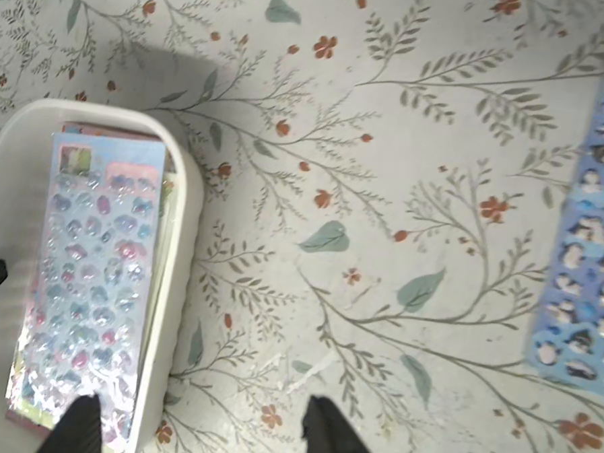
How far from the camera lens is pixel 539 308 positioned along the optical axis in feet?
0.90

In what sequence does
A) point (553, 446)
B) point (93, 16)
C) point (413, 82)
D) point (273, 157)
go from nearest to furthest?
point (553, 446) < point (413, 82) < point (273, 157) < point (93, 16)

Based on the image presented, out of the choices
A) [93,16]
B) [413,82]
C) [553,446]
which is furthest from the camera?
[93,16]

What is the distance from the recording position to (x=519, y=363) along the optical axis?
27.8 cm

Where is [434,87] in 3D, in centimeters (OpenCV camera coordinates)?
(7.9, -8.2, 29.7)

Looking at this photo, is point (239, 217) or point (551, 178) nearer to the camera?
point (551, 178)

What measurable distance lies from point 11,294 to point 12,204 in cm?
6.5

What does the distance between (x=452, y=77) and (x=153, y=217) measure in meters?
0.21

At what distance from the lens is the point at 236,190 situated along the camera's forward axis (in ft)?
1.10

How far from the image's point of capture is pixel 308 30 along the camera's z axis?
324mm

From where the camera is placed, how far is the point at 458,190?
0.952 feet

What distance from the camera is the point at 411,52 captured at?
302 mm

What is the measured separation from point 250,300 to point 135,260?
0.09 metres

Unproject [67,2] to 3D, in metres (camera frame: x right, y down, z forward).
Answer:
(-0.239, -0.214, 0.406)

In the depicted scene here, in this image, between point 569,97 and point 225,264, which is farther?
point 225,264

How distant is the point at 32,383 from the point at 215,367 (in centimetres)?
13.3

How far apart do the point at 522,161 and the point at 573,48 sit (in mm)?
63

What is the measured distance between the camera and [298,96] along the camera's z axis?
0.32 m

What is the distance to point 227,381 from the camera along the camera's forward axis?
328 millimetres

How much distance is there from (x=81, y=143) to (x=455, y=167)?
25.9 centimetres

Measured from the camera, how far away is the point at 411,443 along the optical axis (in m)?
0.29

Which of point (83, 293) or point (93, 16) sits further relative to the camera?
point (93, 16)

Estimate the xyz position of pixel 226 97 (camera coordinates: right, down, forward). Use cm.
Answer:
(-6.0, -9.4, 34.2)
